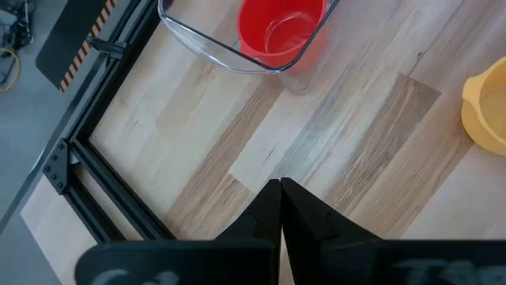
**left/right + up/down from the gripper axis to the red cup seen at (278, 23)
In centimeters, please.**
Right: 1.6 centimeters, up: 8.7 centimeters.

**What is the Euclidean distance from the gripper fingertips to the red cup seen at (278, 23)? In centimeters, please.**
24.6 centimeters.

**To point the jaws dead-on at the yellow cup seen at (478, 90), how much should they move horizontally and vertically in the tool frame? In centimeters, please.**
Right: 15.0 centimeters, up: 3.0 centimeters.

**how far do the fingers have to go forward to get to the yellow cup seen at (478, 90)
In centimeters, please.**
8.9 centimeters.

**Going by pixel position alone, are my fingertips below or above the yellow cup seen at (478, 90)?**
Below.

